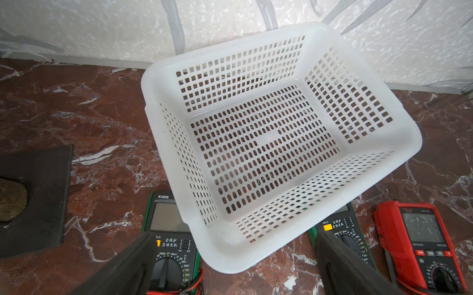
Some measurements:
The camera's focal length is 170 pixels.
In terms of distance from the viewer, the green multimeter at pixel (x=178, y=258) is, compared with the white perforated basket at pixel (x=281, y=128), closer.
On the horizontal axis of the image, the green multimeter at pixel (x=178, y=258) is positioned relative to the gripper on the left.
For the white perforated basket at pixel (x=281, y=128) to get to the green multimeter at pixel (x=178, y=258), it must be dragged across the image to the left.
